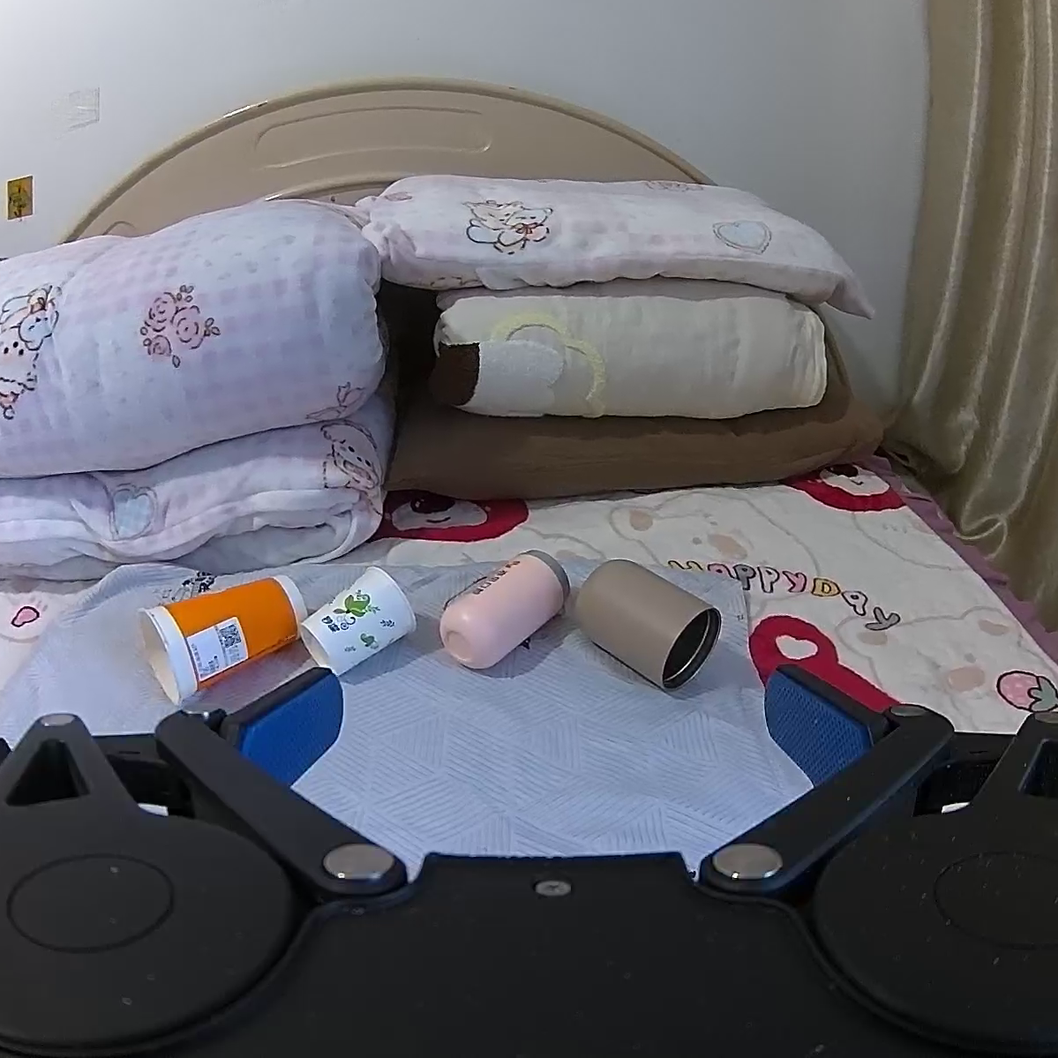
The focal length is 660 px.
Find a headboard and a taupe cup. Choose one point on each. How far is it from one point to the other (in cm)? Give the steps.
Headboard: pixel (336, 144), depth ≈ 90.8 cm
Taupe cup: pixel (635, 613), depth ≈ 50.7 cm
Difference across the image ≈ 81.1 cm
Depth difference = 90.8 - 50.7 = 40.1 cm
Total distance = √(difference across the image² + depth difference²) = √(81.1² + 40.1²) = 90.5 cm
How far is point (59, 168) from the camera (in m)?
0.86
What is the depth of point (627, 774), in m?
0.44
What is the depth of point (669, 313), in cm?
72.9
